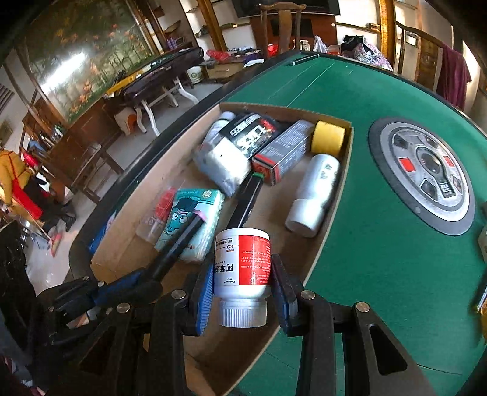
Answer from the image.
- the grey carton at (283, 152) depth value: 7.2 in
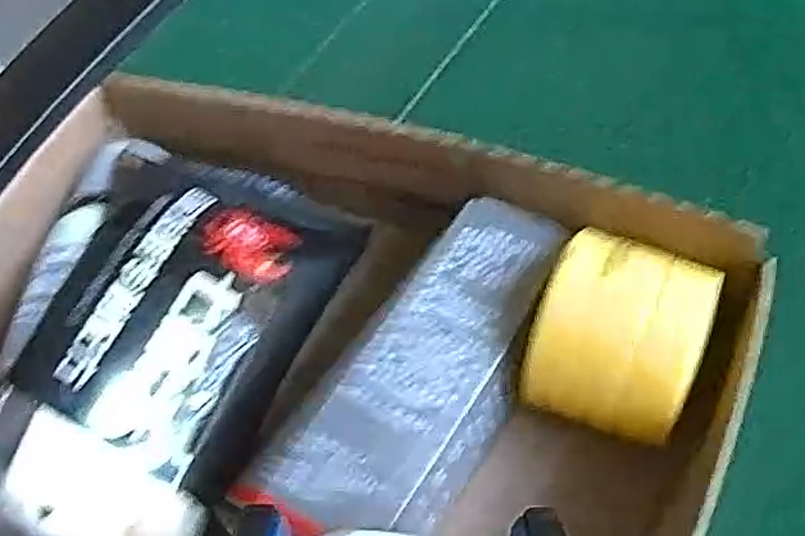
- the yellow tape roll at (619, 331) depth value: 5.8 in
